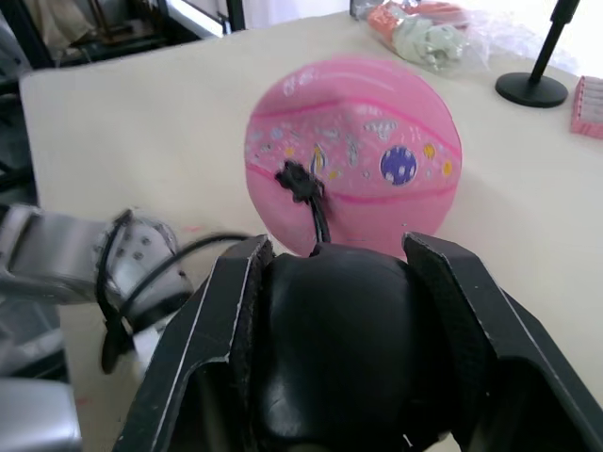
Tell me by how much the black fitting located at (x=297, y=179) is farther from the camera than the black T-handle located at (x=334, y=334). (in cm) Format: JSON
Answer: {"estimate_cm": 16.1}
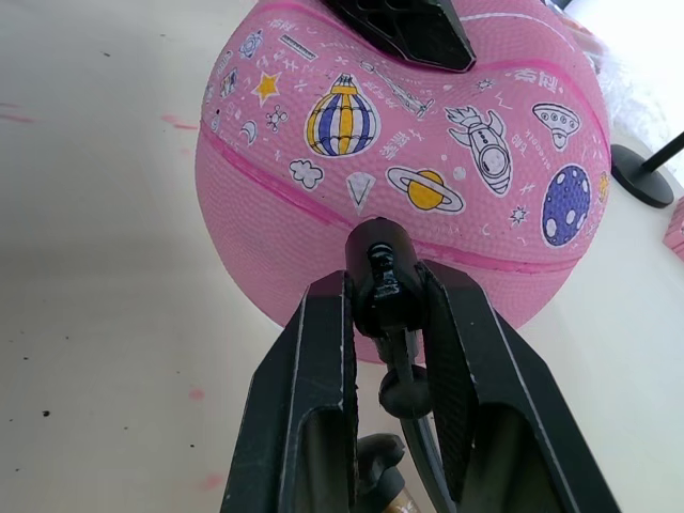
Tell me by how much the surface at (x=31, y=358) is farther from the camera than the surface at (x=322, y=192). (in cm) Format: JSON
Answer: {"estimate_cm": 5.6}
